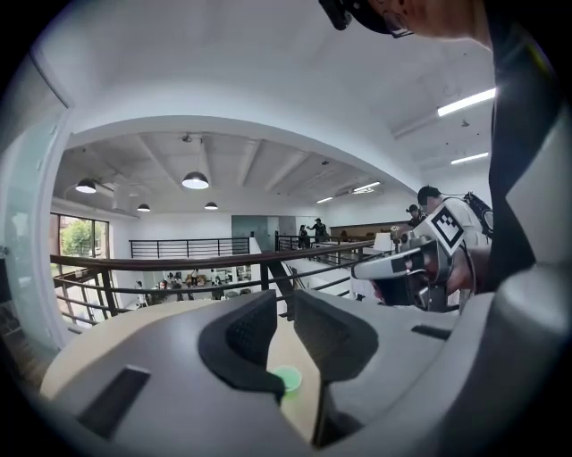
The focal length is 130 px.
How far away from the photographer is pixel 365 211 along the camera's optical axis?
609.9 centimetres

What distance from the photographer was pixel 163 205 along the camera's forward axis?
4919mm

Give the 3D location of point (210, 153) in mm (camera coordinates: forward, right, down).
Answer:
(3728, -2421, -2346)

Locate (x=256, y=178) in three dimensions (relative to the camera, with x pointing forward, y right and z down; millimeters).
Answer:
(6008, -1323, -2208)

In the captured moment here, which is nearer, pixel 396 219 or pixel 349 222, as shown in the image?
pixel 396 219

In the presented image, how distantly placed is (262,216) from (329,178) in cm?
409.7

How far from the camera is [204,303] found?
695 mm

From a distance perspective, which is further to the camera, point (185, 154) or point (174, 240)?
point (174, 240)

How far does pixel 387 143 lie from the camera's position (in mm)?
2450

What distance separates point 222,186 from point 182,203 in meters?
2.087

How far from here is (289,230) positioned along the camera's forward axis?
7.524m

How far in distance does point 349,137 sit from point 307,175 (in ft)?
12.931

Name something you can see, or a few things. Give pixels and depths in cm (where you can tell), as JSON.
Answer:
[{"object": "ceiling lamps", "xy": [195, 181], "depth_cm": 221.1}, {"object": "strip light", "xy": [465, 101]}]

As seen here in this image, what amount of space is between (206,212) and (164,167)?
10.219 ft

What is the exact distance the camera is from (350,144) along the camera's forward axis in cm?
168.0

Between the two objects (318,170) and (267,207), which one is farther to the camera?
(267,207)

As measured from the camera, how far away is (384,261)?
0.174 m

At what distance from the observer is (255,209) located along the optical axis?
7.088 m
